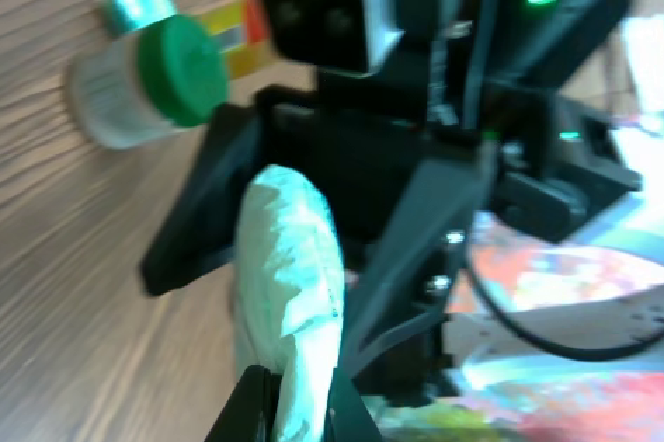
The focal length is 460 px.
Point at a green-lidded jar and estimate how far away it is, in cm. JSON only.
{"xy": [149, 86], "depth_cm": 26.6}
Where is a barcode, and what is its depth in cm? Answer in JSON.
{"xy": [230, 38], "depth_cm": 35.9}
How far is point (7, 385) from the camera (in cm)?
22.8
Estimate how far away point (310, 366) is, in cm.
8.1
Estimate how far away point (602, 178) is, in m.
0.226
